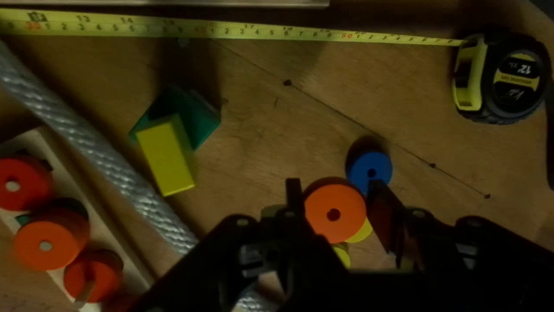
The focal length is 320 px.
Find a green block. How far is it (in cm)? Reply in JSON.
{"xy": [179, 102], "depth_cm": 17.9}
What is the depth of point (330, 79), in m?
0.233
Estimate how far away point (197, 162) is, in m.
0.234
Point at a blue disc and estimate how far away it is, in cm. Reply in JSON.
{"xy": [370, 167], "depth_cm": 24.6}
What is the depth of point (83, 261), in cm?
21.1
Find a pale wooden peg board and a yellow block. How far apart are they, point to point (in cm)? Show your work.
Pale wooden peg board: pixel (35, 141), depth ≈ 19.9 cm
Yellow block: pixel (162, 139), depth ≈ 15.4 cm
Offset across the image ≈ 9.6 cm
Depth offset = 19.9 − 15.4 = 4.5 cm
Total distance = √(offset across the image² + depth offset²) = √(9.6² + 4.5²) = 10.6 cm
